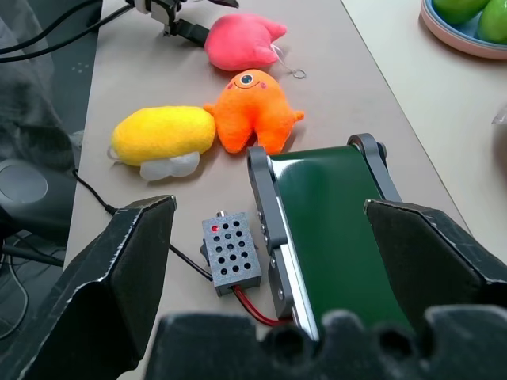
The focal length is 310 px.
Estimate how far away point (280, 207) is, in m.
0.25
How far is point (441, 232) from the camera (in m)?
0.07
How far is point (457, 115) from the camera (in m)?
0.38
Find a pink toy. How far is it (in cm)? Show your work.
Pixel: (240, 39)
Endpoints: (209, 32), (276, 54)
Span in the image = √((276 - 209)² + (54 - 32)²) = 71 px
Physical span ≈ 8.7 cm
Depth = focal length × physical span / span in the image = 310 × 8.7 / 71 = 38.0 cm
